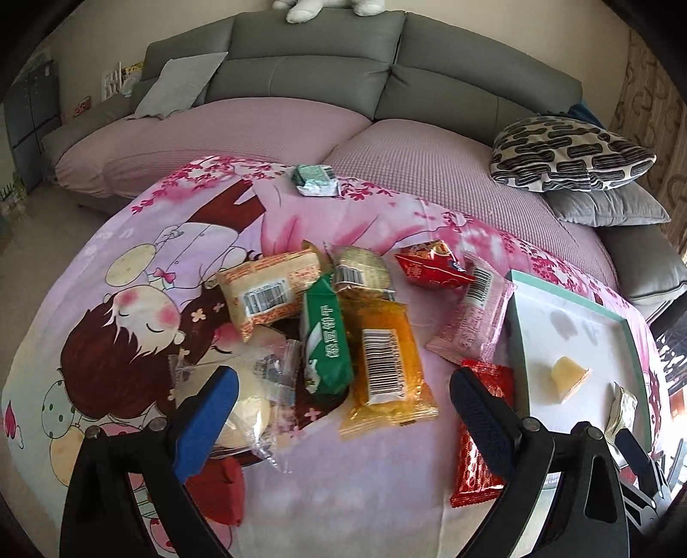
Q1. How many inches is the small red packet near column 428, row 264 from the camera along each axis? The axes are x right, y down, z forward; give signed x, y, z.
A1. 2.9, -1.1, 8.7

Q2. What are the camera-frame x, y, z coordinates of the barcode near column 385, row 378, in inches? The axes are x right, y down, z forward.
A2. 1.0, 2.0, 6.1

